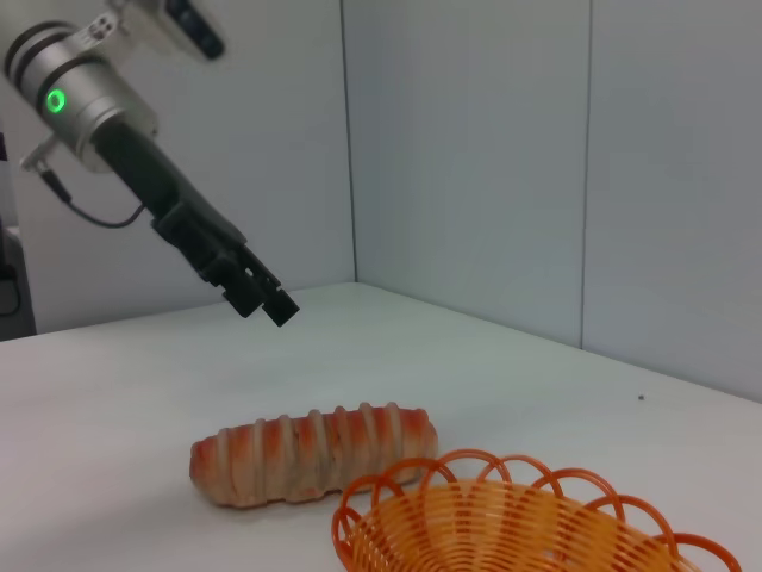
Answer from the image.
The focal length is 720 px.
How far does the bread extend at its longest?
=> Judging from the image, the bread is about 5.6 inches long.
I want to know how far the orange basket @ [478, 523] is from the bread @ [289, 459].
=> Going straight from the orange basket @ [478, 523] to the bread @ [289, 459] covers 4.5 inches.
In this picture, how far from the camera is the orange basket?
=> In this image, the depth of the orange basket is roughly 13.5 inches.
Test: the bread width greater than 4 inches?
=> No
